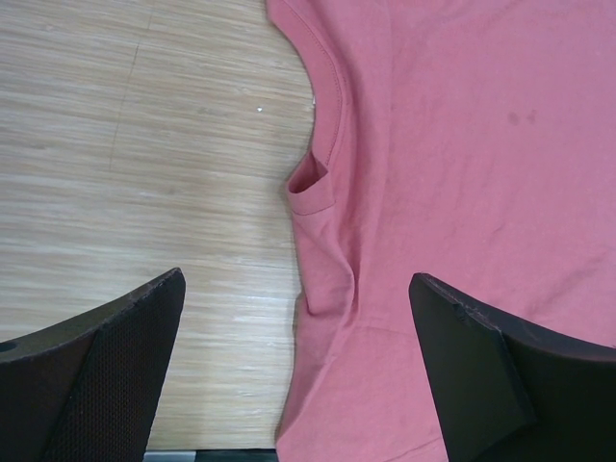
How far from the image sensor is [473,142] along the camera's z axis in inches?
14.09

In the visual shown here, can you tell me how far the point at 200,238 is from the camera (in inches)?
12.40

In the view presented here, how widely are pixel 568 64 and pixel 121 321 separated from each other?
1.493ft

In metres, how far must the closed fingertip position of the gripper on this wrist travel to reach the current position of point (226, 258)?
0.183

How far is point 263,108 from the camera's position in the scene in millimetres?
318

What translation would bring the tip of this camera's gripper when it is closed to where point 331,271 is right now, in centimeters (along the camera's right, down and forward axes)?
(2.2, 1.4, 16.5)

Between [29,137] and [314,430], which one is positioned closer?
[29,137]

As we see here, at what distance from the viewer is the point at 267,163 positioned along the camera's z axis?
1.055ft

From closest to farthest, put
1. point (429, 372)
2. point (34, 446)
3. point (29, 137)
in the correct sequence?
point (34, 446), point (429, 372), point (29, 137)

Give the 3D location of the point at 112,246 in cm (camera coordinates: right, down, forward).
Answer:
(-15.8, 1.1, 30.2)

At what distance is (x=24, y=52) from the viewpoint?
28.1cm

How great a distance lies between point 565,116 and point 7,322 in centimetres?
53.4

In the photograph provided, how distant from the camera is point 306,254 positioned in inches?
12.56

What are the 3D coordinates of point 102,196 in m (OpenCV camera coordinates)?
(-0.164, -0.029, 0.298)

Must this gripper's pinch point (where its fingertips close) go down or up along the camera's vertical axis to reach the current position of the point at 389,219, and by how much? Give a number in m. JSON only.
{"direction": "up", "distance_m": 0.030}

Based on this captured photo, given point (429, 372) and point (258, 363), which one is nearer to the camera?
point (429, 372)

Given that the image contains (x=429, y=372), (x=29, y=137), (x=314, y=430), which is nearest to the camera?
(x=429, y=372)

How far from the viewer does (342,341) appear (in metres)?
0.332

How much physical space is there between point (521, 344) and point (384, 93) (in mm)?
295

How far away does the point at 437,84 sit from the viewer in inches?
13.66

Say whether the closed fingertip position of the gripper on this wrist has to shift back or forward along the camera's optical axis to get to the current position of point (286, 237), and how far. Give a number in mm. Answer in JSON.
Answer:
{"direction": "forward", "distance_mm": 180}

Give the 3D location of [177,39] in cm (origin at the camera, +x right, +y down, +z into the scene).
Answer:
(-10.6, -15.5, 30.1)

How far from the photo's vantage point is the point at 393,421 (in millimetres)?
361

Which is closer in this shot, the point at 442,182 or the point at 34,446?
the point at 34,446

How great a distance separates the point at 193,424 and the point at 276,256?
0.534ft

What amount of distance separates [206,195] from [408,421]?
0.935 feet

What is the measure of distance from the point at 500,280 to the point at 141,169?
0.348m
